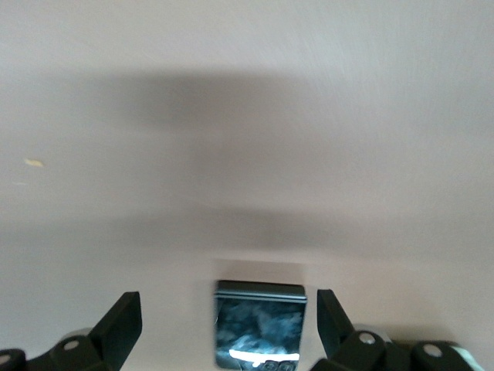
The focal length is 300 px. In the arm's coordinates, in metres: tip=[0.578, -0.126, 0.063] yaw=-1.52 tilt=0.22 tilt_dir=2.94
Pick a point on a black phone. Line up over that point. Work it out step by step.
Black phone: pixel (259, 314)
Going straight down, the gripper lands at: (238, 235)
Offset right in the image ≈ 0.017 m
Offset up in the image ≈ -0.068 m
Image right, in the arm's axes = (cos(yaw), sin(yaw)) = (cos(-1.52), sin(-1.52)) = (0.051, -0.999)
Image up, in the arm's axes = (-sin(yaw), cos(yaw)) = (0.999, 0.051)
Move = offset right × image right + offset up × image up = 0.017 × (0.051, -0.999) + (-0.068) × (0.999, 0.051) = (-0.067, -0.020) m
Target = tip + move = (0.578, -0.126) + (-0.067, -0.020) = (0.511, -0.146) m
Distance to move = √((-0.067)² + (-0.020)²) = 0.070 m
Lined up before moving (within 0.02 m)? 0.070 ≥ 0.02, so no
